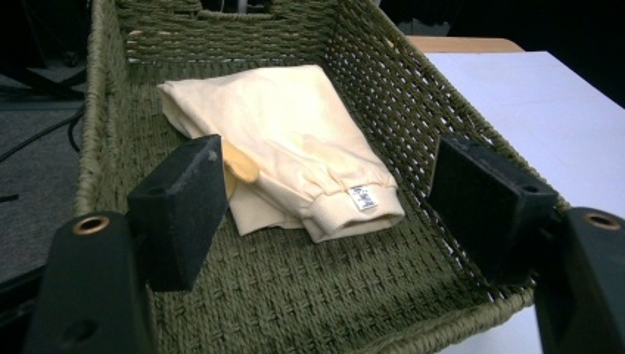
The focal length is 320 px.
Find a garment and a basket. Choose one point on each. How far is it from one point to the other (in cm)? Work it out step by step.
Garment: at (295, 139), depth ≈ 29.5 cm
Basket: at (413, 95), depth ≈ 29.8 cm
Difference in the image plane ≈ 11.8 cm
Depth difference = 29.8 - 29.5 = 0.3 cm
Distance = sqrt(difference in the image plane^2 + depth difference^2) = sqrt(11.8^2 + 0.3^2) = 11.8 cm
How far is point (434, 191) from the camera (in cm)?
10.9
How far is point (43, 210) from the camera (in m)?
0.924
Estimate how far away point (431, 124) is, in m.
0.284
